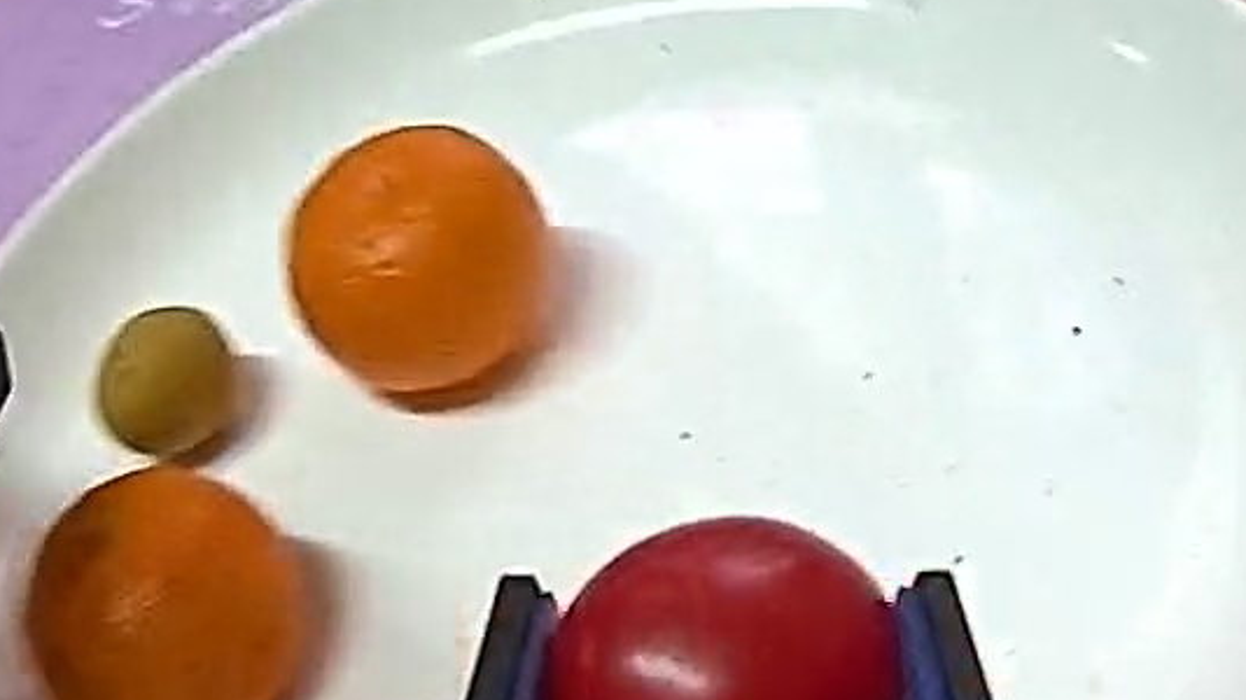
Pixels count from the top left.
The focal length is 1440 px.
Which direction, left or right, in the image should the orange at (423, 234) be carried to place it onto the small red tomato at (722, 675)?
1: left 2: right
2: right

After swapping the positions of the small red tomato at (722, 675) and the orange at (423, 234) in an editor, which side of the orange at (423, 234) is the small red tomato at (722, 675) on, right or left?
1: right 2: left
2: left

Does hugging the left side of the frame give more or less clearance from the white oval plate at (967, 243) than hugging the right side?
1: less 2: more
2: more

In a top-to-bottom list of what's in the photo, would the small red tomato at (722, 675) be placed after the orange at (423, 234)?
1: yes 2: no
1: yes

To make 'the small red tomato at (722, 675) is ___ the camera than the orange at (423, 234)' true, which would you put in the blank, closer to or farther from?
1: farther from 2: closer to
2: closer to

